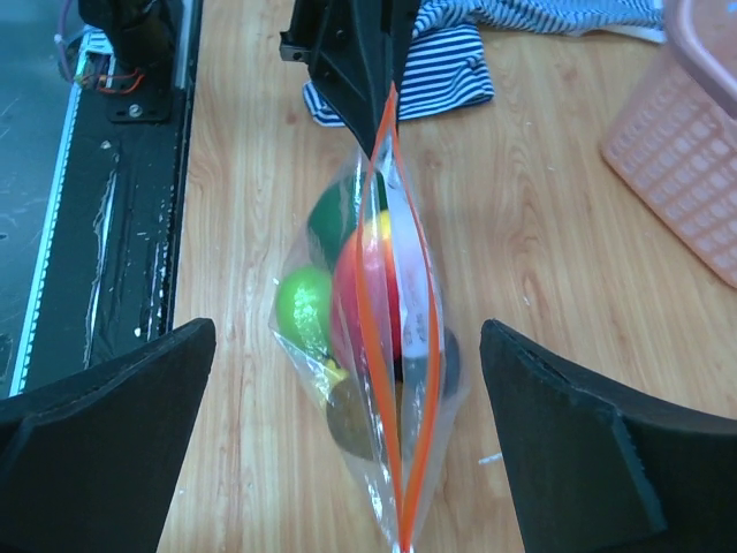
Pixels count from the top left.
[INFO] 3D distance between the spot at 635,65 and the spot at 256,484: 66 centimeters.
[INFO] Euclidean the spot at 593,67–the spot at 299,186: 41 centimeters.
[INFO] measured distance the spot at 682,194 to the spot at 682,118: 8 centimeters.
